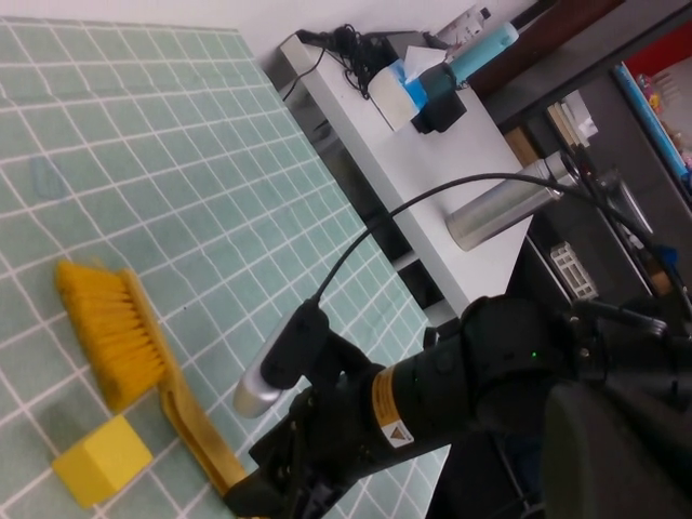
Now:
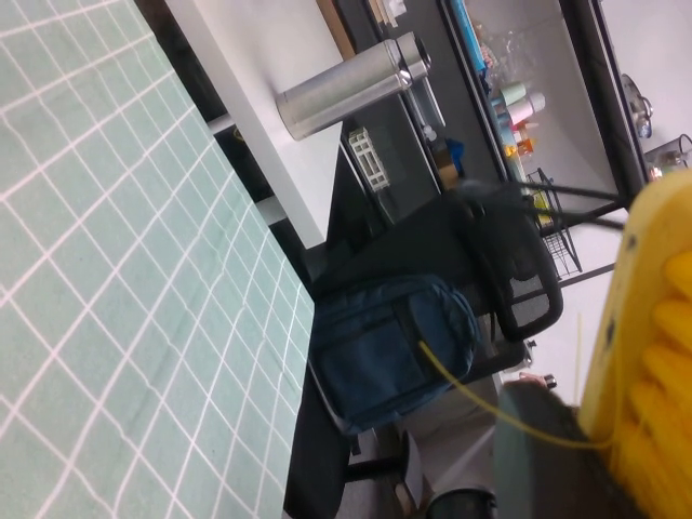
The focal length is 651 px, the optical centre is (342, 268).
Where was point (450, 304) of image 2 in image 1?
hidden
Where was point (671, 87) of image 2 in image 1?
out of view
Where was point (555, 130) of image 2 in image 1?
out of view
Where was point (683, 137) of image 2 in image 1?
out of view
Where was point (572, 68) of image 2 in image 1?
out of view
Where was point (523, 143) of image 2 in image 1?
out of view
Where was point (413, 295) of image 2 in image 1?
hidden
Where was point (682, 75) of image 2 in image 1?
out of view
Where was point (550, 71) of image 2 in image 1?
out of view
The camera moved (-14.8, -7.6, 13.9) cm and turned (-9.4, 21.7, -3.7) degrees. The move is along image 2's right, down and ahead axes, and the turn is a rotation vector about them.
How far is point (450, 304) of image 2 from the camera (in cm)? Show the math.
Match in image 1: hidden, so can't triangulate
Estimated depth ≈ 123.9 cm
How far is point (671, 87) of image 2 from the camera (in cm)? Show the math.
Match in image 1: out of view, so can't triangulate
Estimated depth ≈ 156.1 cm
